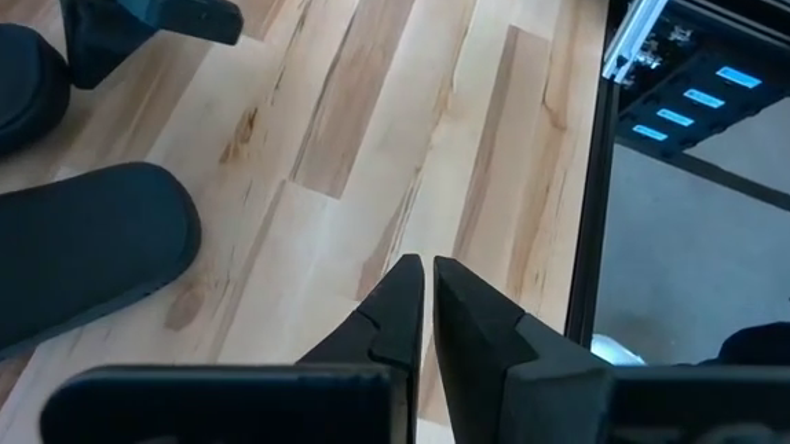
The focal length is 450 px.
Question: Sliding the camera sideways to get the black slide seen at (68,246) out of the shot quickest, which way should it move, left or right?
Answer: Right

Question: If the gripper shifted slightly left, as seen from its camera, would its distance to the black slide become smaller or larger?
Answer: Smaller

